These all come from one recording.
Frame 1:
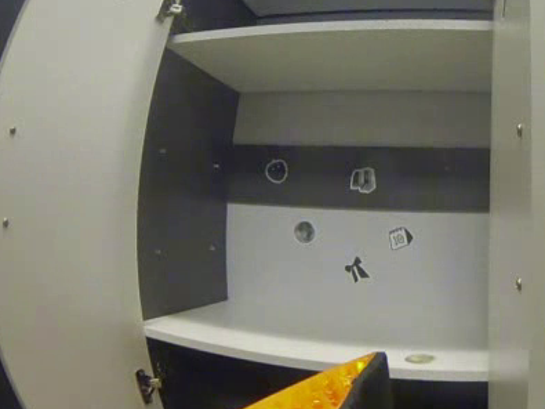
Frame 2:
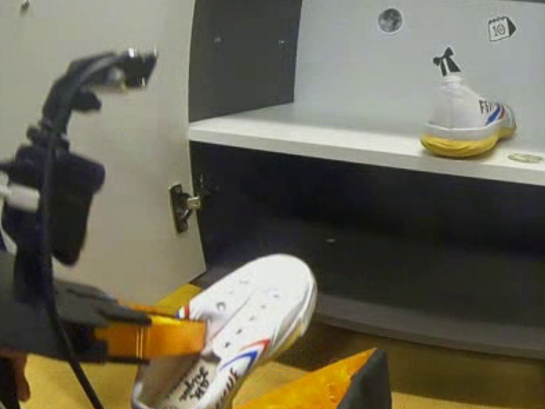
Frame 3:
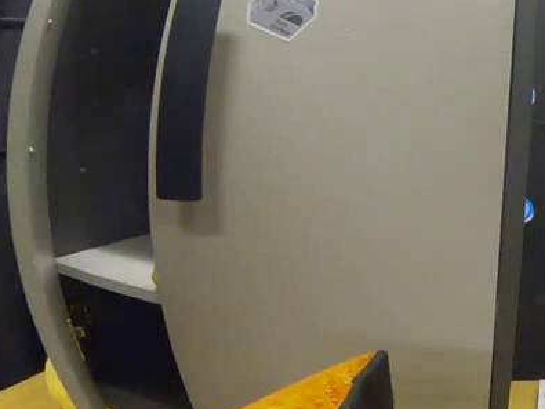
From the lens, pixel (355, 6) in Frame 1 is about 76.8 centimeters away.
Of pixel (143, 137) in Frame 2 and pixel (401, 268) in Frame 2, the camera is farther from pixel (401, 268) in Frame 2.
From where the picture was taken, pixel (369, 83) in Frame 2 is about 66.0 centimeters away.
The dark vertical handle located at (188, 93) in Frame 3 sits 25.8 centimeters from the camera.
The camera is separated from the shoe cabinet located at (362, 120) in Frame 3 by 26.0 centimeters.
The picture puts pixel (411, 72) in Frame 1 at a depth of 65.5 centimeters.
